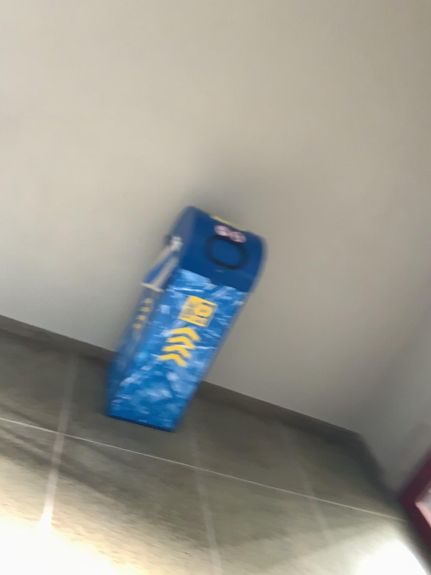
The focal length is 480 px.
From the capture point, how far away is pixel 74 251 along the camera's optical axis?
8.27 ft

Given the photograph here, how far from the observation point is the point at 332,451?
3.06 metres

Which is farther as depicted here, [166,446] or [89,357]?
[89,357]

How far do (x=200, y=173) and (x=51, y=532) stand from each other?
5.63 ft

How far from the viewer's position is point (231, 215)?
260 cm

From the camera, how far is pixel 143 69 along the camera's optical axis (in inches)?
88.2

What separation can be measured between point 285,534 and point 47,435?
115cm

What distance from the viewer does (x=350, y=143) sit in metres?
2.54

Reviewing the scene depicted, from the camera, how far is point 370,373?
318 centimetres

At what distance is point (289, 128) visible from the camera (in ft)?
8.07

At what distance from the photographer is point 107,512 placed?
1.84 m

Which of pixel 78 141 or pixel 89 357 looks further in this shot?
pixel 89 357

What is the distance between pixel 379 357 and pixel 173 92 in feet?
6.77

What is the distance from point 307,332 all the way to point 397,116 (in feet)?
4.31

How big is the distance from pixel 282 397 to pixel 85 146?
6.35ft

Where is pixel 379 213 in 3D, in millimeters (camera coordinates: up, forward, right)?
(412, 2727, 925)

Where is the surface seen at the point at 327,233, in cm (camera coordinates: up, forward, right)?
(30, 273, 63)

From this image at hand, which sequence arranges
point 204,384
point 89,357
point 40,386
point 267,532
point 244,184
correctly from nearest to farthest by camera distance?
point 267,532 < point 40,386 < point 244,184 < point 89,357 < point 204,384

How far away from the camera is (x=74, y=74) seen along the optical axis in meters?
2.20

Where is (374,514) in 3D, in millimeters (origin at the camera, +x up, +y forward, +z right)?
(-1263, 2656, 876)

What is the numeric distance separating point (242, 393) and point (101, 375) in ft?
3.03

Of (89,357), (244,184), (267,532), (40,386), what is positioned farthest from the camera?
(89,357)

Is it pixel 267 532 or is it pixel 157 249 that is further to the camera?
pixel 157 249
